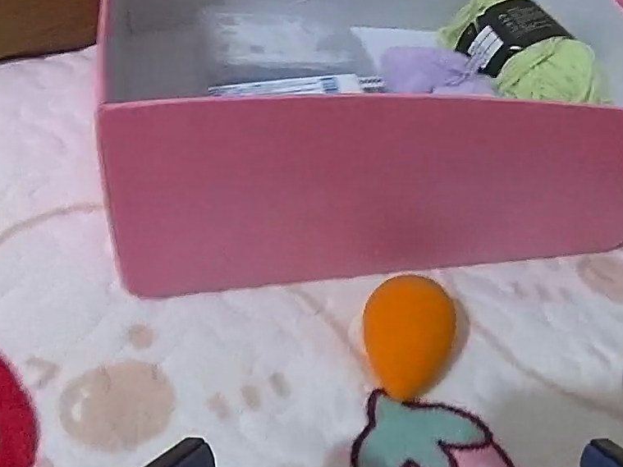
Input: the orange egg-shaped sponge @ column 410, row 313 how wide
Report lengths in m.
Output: 0.037 metres
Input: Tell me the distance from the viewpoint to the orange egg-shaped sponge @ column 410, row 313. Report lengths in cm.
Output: 24.5 centimetres
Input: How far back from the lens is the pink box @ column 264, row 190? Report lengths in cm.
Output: 21.3 centimetres
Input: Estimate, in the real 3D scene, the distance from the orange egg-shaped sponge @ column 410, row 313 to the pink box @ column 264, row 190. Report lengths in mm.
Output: 76 millimetres
